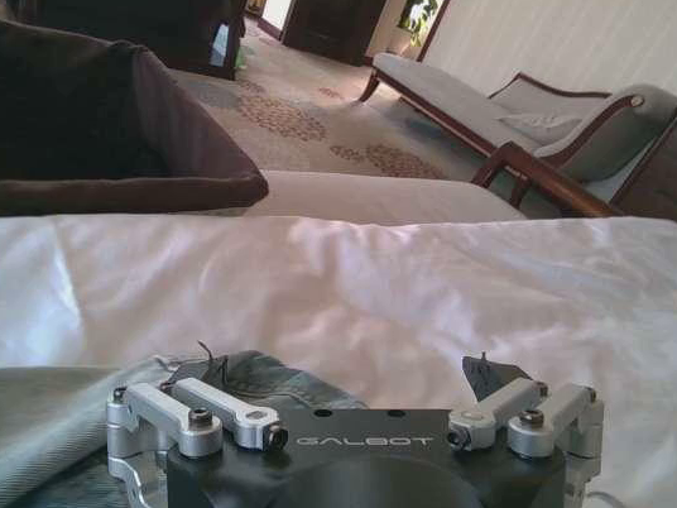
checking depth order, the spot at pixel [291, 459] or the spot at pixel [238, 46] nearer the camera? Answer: the spot at pixel [291, 459]
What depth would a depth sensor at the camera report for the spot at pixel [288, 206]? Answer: 1000 mm
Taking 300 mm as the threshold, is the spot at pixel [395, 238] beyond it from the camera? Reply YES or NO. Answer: YES
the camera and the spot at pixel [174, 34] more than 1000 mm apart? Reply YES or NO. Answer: YES
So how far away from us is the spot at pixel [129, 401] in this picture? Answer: 140 mm
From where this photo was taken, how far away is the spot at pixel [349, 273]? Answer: 515 mm
